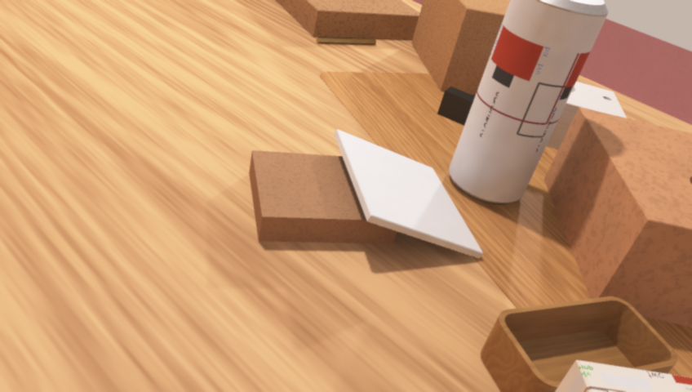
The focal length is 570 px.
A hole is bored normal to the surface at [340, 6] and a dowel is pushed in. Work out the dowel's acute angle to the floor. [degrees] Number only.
90
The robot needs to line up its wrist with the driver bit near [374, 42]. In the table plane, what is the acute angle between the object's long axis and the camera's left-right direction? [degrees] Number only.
26
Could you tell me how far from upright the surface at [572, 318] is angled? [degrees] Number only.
0
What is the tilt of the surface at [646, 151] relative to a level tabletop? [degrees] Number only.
0
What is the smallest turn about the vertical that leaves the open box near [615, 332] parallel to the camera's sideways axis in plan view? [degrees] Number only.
19
